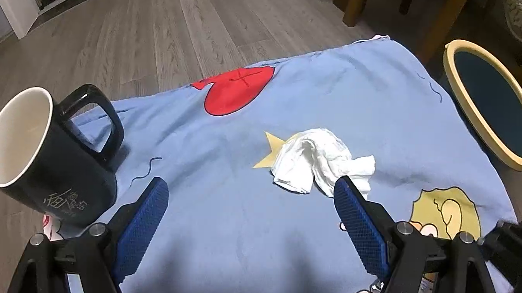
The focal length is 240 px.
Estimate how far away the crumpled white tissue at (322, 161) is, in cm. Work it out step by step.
Real size ~ 5.2 cm
Edge pixels: (318, 188), (327, 129)
Size in the image = sqrt((327 - 318)**2 + (188 - 129)**2) = 60 px
Distance from the camera = focal length * real size / size in the image = 240 * 5.2 / 60 = 20.8 cm
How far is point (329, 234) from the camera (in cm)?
17.4
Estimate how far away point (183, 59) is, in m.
0.65
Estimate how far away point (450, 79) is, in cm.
24.5
